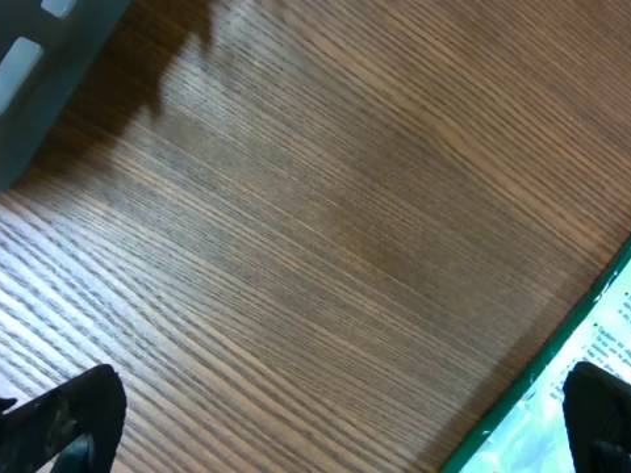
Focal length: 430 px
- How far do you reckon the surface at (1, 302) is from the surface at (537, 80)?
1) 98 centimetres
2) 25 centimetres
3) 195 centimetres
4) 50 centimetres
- 2)
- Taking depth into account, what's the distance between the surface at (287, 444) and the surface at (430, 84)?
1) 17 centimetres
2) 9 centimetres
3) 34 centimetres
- 1)
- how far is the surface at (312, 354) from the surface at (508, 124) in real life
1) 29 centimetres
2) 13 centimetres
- 2)
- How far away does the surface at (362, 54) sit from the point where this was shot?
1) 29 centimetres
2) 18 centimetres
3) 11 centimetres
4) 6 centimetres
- 2)
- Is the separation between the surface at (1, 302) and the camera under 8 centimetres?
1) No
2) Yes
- 1)
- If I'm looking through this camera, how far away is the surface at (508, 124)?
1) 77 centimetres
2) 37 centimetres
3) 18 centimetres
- 3)
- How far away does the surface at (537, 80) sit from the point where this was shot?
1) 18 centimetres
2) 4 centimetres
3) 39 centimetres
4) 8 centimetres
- 1)
